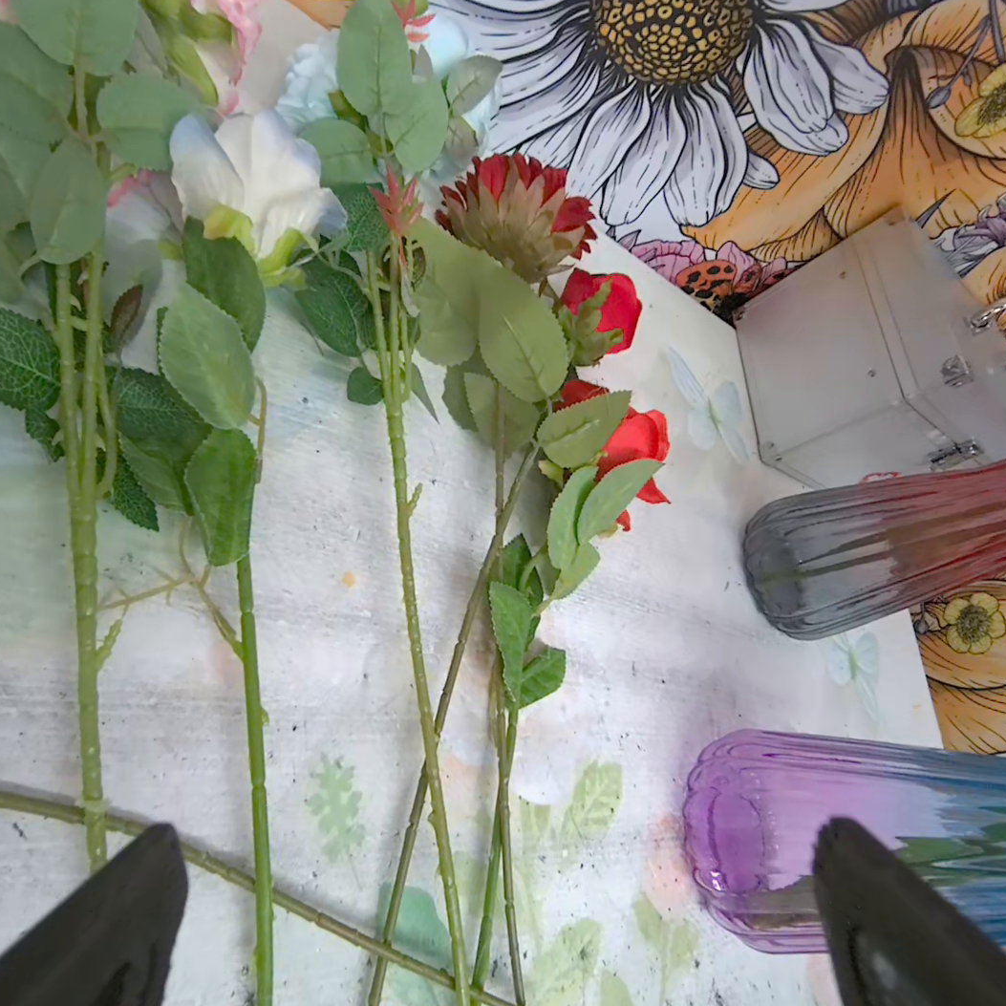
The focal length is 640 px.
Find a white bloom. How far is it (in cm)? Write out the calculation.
Location: (245, 172)
Edge pixels: (206, 226), (292, 133)
Apparent size = √((292 − 206)² + (226 − 133)²) = 127 px
Actual size ≈ 4.8 cm
Distance = focal length × actual size ÷ apparent size = 640 × 4.8 ÷ 127 = 24.2 cm
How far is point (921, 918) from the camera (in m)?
0.074
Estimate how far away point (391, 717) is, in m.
0.272
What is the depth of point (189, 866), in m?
0.211
